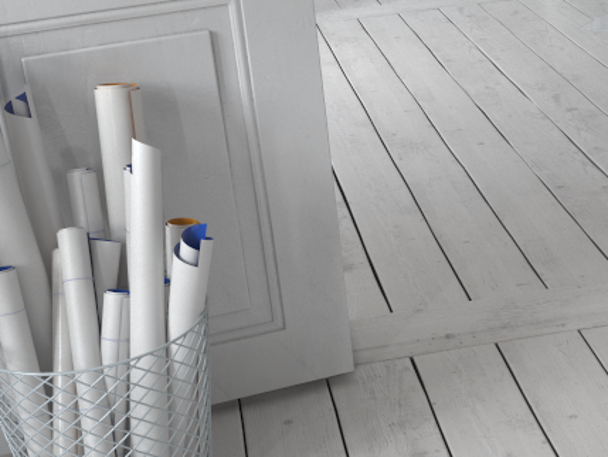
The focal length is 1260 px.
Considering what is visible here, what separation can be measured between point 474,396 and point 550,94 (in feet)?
6.39

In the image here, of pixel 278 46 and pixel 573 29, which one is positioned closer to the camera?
pixel 278 46

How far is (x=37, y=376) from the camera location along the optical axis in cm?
185

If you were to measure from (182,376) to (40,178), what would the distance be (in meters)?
0.39

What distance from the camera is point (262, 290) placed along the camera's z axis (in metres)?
2.33

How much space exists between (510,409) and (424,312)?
453 mm

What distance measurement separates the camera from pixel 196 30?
2136 mm

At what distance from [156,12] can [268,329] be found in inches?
24.2

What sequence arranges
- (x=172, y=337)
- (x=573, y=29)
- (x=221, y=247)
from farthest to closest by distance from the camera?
(x=573, y=29)
(x=221, y=247)
(x=172, y=337)

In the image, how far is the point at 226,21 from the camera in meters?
2.15

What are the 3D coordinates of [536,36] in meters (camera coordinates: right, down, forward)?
(0.89, -0.73, 4.77)

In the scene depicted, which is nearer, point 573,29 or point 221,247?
point 221,247

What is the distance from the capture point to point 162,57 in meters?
2.13

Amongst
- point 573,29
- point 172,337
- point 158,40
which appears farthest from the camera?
point 573,29

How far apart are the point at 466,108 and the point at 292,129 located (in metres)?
1.88

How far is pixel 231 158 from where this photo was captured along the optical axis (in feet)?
7.30

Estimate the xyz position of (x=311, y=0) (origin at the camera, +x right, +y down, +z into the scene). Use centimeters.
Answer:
(1, -38, 216)

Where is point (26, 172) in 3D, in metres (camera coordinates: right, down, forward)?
(-0.44, -0.09, 2.07)

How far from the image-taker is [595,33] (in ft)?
15.5

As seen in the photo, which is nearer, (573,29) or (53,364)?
(53,364)

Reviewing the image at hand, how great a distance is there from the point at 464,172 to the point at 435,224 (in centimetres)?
37

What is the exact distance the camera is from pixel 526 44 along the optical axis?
467cm

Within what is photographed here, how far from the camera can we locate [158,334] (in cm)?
197
